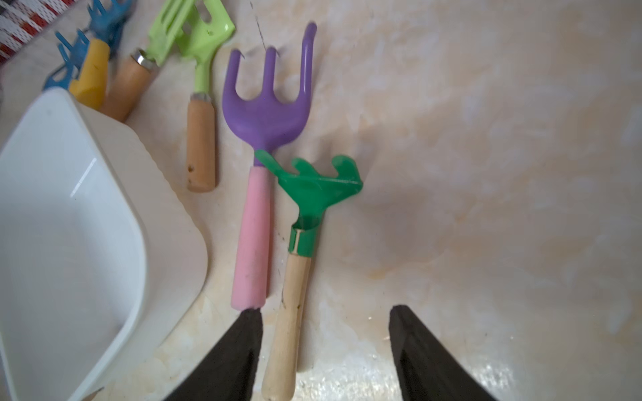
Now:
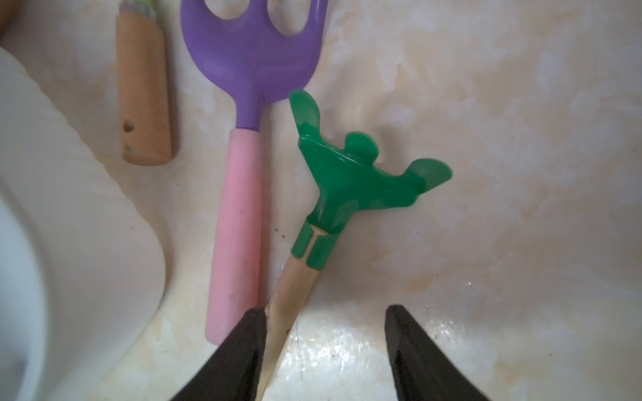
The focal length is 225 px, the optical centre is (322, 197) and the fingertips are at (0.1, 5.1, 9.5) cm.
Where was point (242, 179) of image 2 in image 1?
[255, 199]
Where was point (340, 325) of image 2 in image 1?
[321, 304]
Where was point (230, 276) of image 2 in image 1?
[246, 264]
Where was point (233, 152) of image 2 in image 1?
[250, 182]
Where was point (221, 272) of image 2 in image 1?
[240, 261]
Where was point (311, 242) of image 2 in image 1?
[297, 238]
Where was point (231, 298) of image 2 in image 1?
[247, 278]
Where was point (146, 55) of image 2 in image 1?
[203, 124]
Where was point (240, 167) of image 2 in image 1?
[254, 191]
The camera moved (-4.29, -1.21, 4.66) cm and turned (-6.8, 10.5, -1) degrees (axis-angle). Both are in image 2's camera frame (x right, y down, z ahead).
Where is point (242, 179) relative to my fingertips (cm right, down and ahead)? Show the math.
In image 1: (255, 199)
Lens distortion: small
Corrected for the turn = (255, 199) rotated by (6.8, -10.5, 1) degrees = (206, 170)
Parallax in x = 206 − 242 = -36 px
Pixels from centre = 206 − 322 = -116 px
Depth = (focal length × move right − pixels from centre × move ahead) / parallax = (225 × (-4.29) − (-116) × 4.66) / (-36) = (-965.25 − (-540.56)) / (-36) = -424.69 / (-36) = 11.8 cm
Right of the camera = (x − centre x) × depth / focal length = (242 − 322) × 11.8 / 225 = -4.2 cm
Down from the camera = (y − centre y) × depth / focal length = (179 − 197) × 11.8 / 225 = -0.9 cm
From the fingertips = (right, down, depth) − fingertips = (-4.2, -0.9, 11.8) − (0.1, 5.1, 9.5) = (-4.3, -6.0, 2.3) cm
If I closed now, would that point be between the fingertips? no
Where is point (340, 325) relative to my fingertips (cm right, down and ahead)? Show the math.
In image 1: (321, 304)
Lens distortion: small
Corrected for the turn = (321, 304) rotated by (6.8, -10.5, 1) degrees = (279, 274)
Parallax in x = 279 − 340 = -61 px
Pixels from centre = 279 − 322 = -43 px
Depth = (focal length × move right − pixels from centre × move ahead) / parallax = (225 × (-4.29) − (-43) × 4.66) / (-61) = (-965.25 − (-200.38)) / (-61) = -764.87 / (-61) = 12.5 cm
Right of the camera ≈ 1.0 cm
Down from the camera ≈ 6.6 cm
From the fingertips = (right, down, depth) − fingertips = (1.0, 6.6, 12.5) − (0.1, 5.1, 9.5) = (0.9, 1.5, 3.0) cm
If I closed now, would that point be between the fingertips? no
